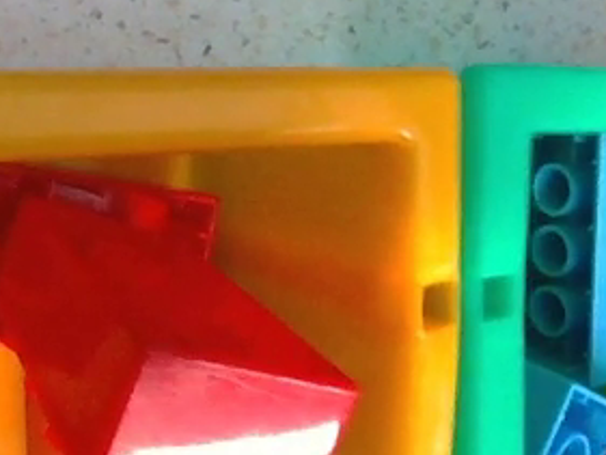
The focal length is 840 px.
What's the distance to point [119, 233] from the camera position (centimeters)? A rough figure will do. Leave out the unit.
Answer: 14
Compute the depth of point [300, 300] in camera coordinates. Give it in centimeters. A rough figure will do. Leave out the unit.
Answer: 14
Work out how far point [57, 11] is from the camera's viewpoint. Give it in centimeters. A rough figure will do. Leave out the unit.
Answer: 17
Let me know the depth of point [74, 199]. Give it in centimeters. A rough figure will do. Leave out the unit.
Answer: 14
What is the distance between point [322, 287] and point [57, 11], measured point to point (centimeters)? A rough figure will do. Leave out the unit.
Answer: 8
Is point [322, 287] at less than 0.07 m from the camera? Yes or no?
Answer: no
